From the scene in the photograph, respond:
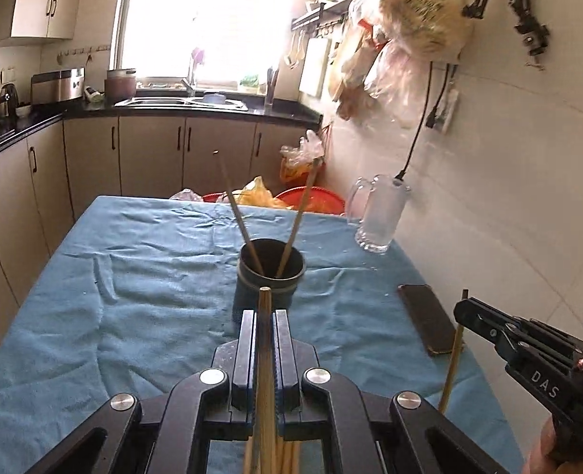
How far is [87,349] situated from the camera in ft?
0.88

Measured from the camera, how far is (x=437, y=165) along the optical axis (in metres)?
0.68

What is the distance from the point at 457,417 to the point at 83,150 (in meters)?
1.83

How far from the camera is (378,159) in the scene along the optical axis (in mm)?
962

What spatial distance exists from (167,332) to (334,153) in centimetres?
116.8

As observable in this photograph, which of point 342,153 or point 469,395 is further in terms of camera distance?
point 342,153

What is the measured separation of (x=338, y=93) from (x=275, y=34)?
1.08m

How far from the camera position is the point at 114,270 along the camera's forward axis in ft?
1.29

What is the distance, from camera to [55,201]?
1.19 m

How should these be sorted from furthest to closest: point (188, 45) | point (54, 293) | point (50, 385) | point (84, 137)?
1. point (188, 45)
2. point (84, 137)
3. point (54, 293)
4. point (50, 385)

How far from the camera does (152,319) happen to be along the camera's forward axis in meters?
0.34

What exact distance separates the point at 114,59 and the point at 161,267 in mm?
1947

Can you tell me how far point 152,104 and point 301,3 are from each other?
3.971 ft

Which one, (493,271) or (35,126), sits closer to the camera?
(493,271)

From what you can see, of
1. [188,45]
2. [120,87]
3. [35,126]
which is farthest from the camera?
[188,45]

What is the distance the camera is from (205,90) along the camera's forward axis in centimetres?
173.0

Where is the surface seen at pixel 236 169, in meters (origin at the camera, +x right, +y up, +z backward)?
(-0.296, 0.368, -1.548)

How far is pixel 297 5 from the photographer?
59.10 inches

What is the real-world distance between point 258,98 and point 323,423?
206.6 cm

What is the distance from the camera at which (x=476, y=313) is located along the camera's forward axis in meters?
0.17

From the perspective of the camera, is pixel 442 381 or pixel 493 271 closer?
pixel 442 381

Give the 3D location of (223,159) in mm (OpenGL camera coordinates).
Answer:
(-362, 415, -1497)

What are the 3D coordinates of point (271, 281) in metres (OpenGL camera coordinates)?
(-0.022, -0.048, -0.316)
